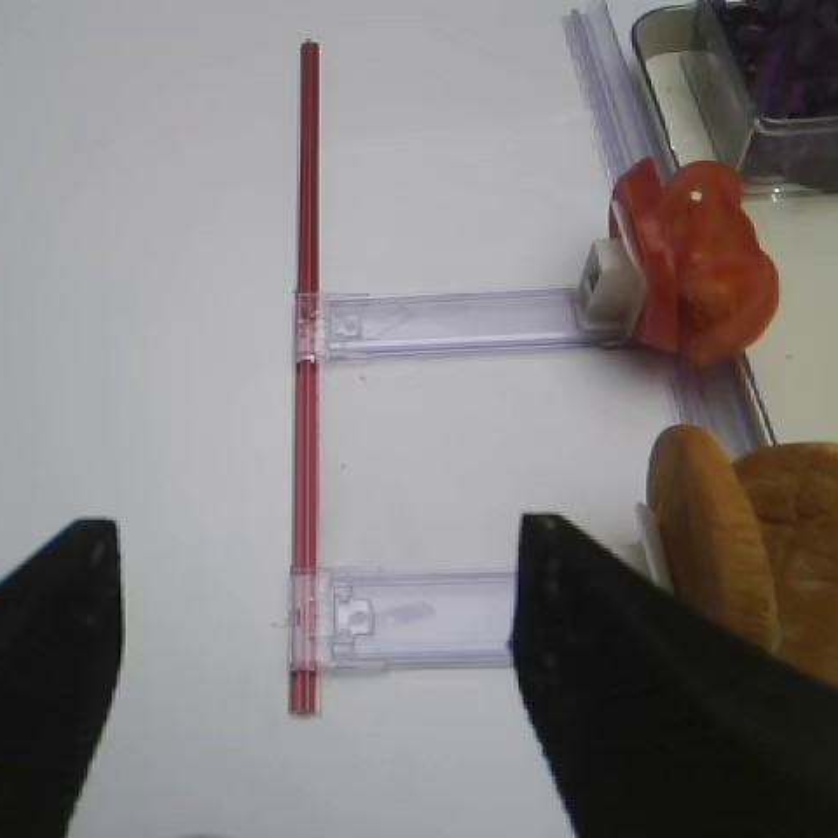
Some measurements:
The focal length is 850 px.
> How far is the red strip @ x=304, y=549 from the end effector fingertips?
Around 233 millimeters
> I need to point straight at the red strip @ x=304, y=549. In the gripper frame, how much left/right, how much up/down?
Left by 2 millimeters / down by 123 millimeters
